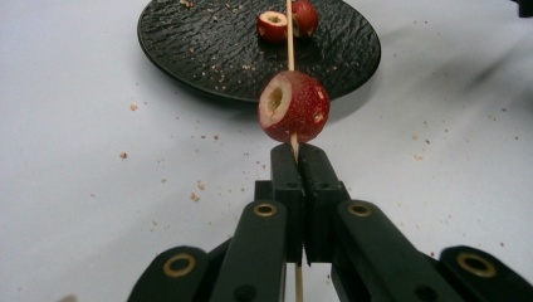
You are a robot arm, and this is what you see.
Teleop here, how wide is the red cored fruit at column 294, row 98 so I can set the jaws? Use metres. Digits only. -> 0.025
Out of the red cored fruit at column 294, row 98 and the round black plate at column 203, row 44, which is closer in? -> red cored fruit
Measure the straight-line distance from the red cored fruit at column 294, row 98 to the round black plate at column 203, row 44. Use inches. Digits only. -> 6.7
